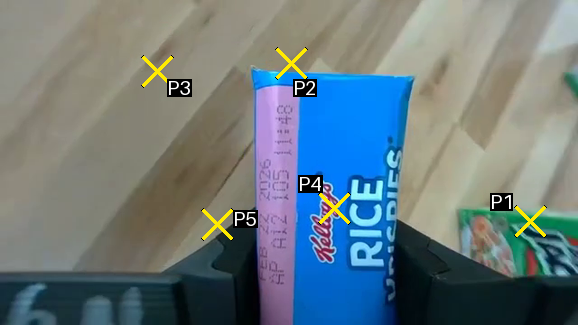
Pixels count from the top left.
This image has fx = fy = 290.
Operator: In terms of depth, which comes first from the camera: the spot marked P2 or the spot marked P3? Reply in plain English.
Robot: Going with the spot marked P3.
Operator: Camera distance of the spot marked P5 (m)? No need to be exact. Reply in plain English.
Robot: I'd estimate 0.20 m.
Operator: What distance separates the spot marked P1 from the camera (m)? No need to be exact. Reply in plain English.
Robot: Close to 0.21 m.
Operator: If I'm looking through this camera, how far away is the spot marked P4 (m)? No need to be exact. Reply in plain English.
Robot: The camera is 0.06 m from the spot marked P4.
